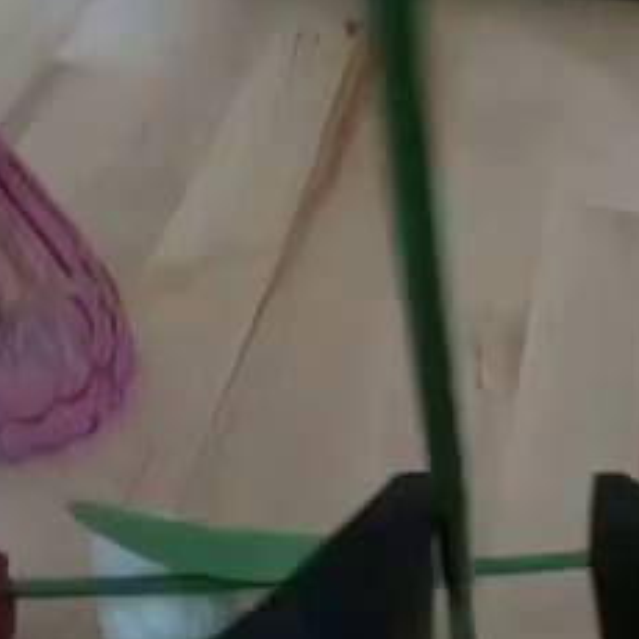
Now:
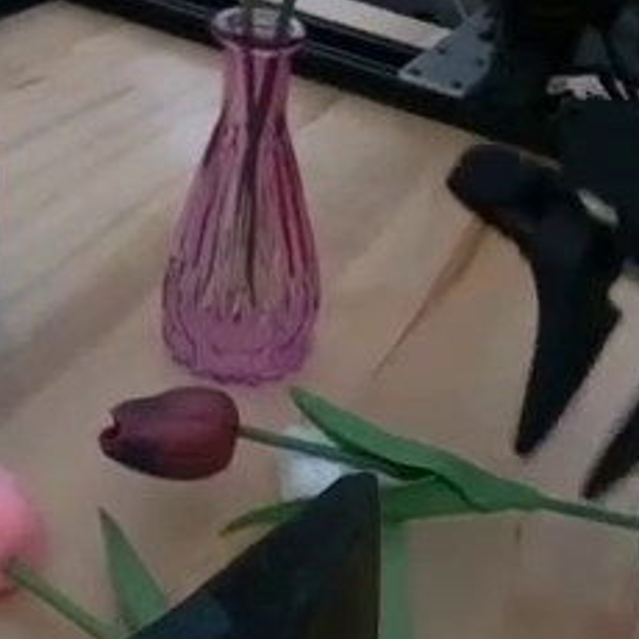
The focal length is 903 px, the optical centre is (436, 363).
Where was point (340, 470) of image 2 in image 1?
[175, 609]
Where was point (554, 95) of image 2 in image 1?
out of view
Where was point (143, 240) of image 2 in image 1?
out of view
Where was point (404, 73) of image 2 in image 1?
out of view
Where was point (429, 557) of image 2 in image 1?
out of view
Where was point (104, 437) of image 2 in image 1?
out of view
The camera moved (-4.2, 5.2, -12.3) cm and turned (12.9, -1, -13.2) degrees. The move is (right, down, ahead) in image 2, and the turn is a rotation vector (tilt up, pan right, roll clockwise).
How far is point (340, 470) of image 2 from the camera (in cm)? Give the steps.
Match in image 1: (175, 609)
Lens distortion: small
Without the rotation = (175, 609) rotated by (-12.9, 1, 13.2) degrees = (93, 769)
Shift in y = 769 − 470 = 299 px
Pixels from centre = 769 − 363 = 406 px
Depth = (focal length × move down − pixels from centre × move ahead) / shift = (903 × 5.2 − 406 × (-12.3)) / 299 = (4695.6 − (-4993.8)) / 299 = 9689.4 / 299 = 32.4 cm
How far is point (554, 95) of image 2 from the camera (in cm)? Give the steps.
Match in image 1: out of view, so can't triangulate
Depth by eye ≈ 61.9 cm
